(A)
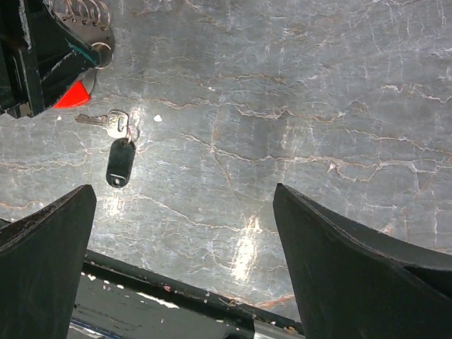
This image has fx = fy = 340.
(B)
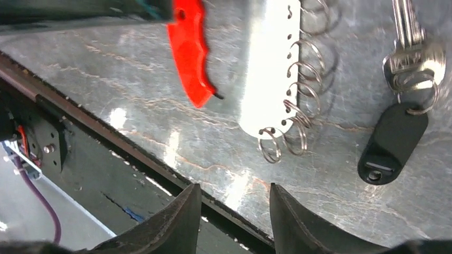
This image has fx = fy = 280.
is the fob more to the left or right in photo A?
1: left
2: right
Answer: 1
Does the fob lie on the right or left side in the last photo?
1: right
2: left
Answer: 1
